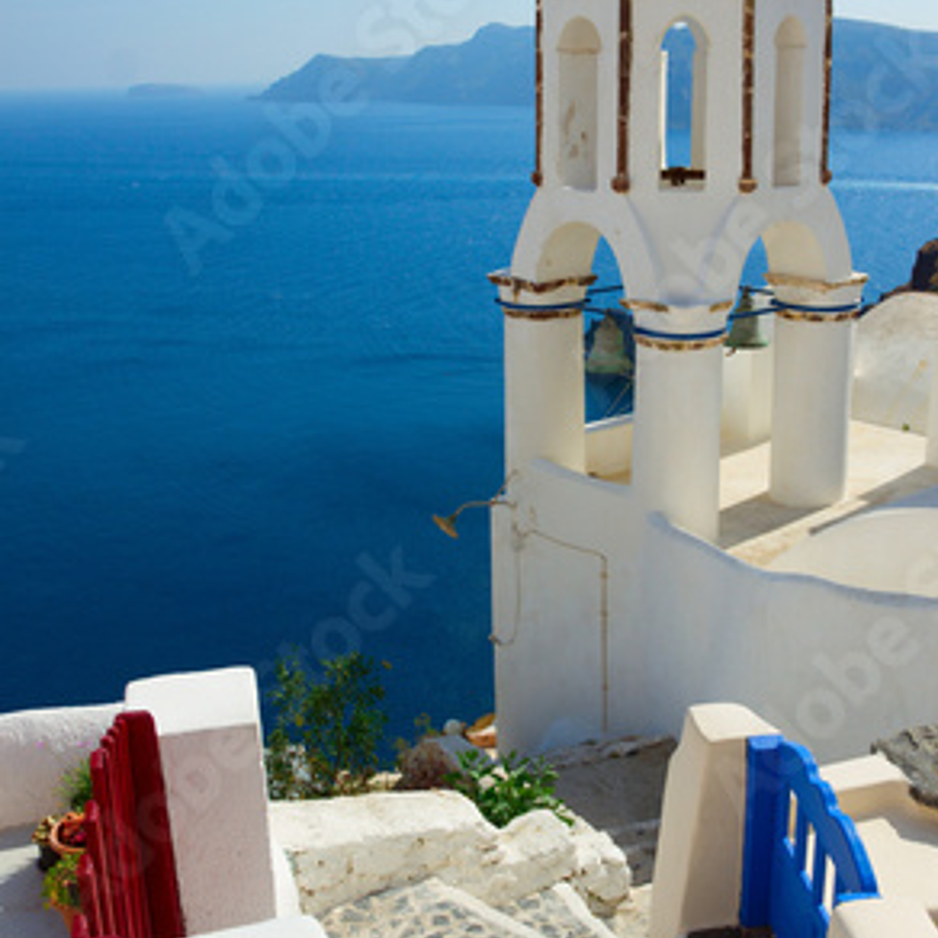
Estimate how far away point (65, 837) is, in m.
6.121
